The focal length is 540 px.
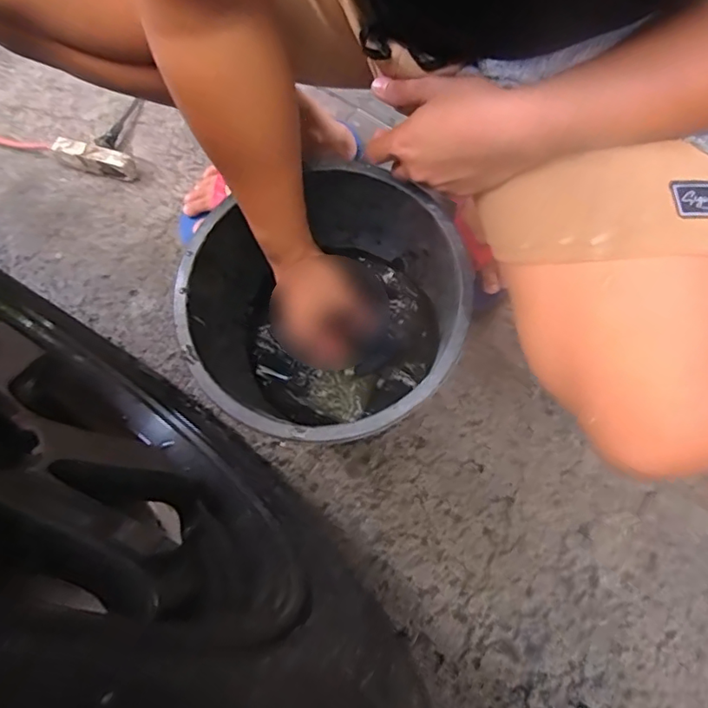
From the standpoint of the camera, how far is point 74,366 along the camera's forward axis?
1.918ft

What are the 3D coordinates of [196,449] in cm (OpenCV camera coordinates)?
(-15.5, 9.1, 58.4)

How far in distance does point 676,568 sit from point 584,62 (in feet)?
1.83

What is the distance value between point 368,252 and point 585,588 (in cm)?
45.4

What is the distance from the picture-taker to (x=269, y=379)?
670mm

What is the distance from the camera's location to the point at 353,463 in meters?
0.67

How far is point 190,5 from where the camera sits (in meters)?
0.33

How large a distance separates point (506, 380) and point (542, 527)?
0.17 meters

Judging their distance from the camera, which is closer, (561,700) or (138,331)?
(561,700)

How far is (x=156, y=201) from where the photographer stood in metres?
0.79

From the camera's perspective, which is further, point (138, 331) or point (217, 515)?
point (138, 331)

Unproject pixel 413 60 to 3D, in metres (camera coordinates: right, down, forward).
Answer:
(0.049, -0.245, 0.419)

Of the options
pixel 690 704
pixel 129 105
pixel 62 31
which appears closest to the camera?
pixel 62 31

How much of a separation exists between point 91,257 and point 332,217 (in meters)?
0.36

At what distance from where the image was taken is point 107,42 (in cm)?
45.4

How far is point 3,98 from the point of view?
2.795ft

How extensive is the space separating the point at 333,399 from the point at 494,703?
35.3 cm

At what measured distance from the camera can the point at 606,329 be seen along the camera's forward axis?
0.36 metres

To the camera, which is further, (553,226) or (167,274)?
(167,274)

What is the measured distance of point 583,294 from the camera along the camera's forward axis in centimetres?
37.0

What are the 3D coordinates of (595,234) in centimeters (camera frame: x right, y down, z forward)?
(17.2, -8.5, 36.0)

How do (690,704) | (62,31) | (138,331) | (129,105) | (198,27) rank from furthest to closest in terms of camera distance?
(129,105)
(138,331)
(690,704)
(62,31)
(198,27)

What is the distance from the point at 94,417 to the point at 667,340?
0.51m
